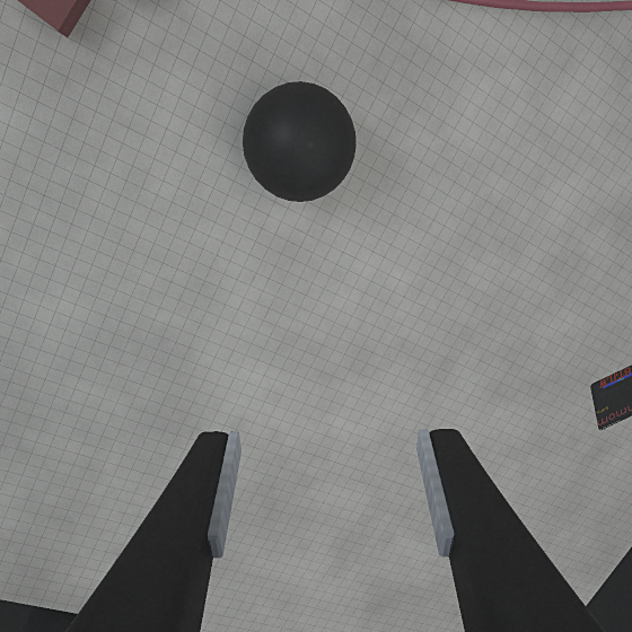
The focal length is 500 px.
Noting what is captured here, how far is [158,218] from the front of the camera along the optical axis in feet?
1.07

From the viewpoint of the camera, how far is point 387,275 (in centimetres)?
37.2

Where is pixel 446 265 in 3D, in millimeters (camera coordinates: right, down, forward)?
(98, -38, 379)

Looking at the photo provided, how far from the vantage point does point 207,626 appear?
0.45 m

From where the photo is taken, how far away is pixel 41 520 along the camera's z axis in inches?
15.08

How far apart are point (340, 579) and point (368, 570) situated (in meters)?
0.03

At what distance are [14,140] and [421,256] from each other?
0.27 metres

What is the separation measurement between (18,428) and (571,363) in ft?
1.44

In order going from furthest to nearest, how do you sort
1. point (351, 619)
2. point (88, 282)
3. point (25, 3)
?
point (351, 619)
point (88, 282)
point (25, 3)

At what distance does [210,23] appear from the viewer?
0.30 meters

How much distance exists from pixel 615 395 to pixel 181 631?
19.16 inches

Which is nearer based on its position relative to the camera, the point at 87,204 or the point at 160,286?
the point at 87,204

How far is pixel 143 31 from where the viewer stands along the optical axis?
29.1 cm

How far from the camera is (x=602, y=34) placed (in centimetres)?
34.4

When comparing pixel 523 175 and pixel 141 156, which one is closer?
pixel 141 156

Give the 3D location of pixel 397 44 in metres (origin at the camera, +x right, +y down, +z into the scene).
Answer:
(0.052, -0.173, 0.321)

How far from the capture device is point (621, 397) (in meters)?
0.46

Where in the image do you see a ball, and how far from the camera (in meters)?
[299, 141], 0.265 meters
